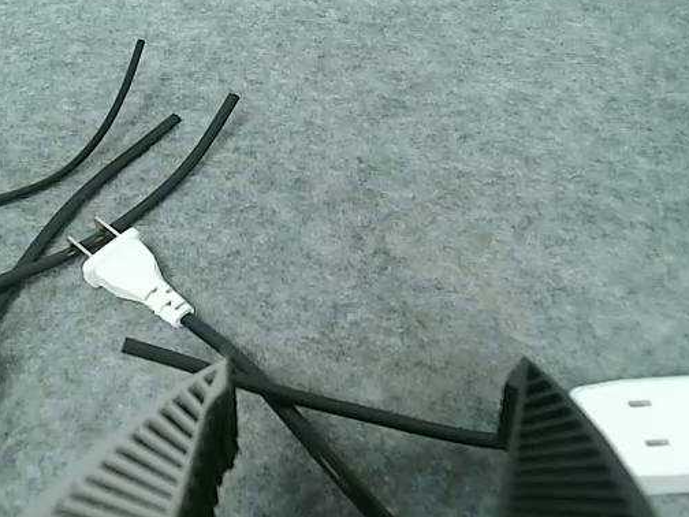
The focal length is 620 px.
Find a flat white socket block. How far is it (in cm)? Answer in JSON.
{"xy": [665, 432], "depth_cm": 17.3}
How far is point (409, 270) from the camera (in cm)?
22.9
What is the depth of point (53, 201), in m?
0.24
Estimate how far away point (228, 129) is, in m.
0.27
